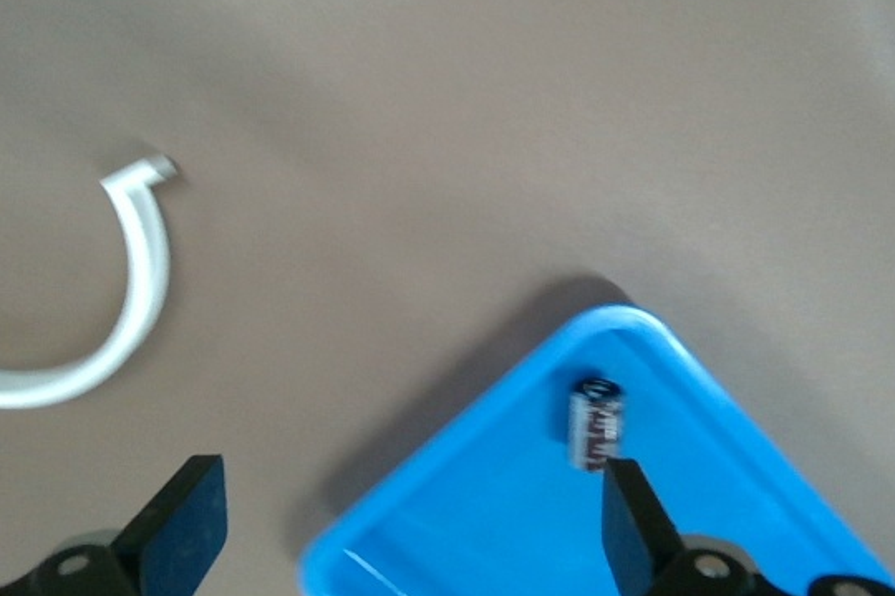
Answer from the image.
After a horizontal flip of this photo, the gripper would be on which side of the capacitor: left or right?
right
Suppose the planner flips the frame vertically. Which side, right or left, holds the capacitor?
right
